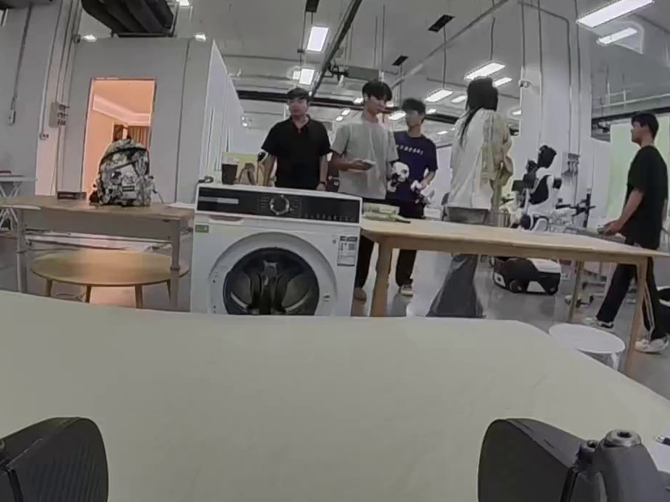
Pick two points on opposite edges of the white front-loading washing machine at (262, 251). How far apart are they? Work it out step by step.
Real span ≈ 57.9 cm
Endpoints: (192, 246), (356, 258)
Apparent span = √((356 − 192)² + (258 − 246)²) = 164 px
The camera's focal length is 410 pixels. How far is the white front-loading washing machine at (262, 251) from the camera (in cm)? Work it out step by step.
Distance = focal length × real span / apparent span = 410 × 57.9 / 164 = 144.8 cm
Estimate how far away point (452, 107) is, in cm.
819.0
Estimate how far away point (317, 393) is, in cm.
58.1
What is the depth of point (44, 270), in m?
1.567
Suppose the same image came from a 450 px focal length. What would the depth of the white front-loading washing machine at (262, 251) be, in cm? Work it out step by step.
Distance = focal length × real span / apparent span = 450 × 57.9 / 164 = 158.9 cm
